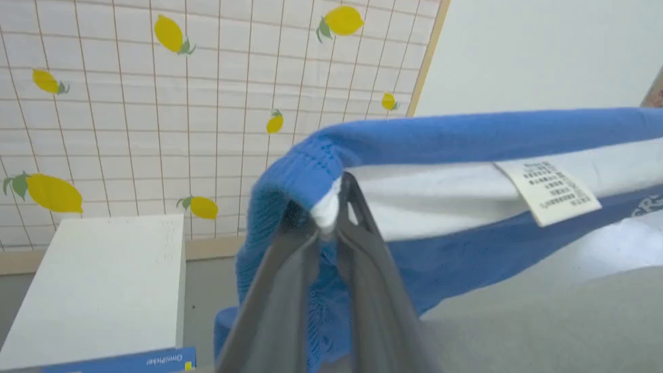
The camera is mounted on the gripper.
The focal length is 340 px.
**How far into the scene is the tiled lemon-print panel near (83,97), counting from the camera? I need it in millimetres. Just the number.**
484

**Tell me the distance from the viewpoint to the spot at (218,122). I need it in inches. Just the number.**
23

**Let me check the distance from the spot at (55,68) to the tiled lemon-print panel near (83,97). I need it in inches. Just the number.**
2

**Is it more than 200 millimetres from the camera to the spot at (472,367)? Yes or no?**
Yes

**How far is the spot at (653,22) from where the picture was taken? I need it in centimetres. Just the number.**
102

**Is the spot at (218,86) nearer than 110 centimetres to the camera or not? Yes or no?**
Yes

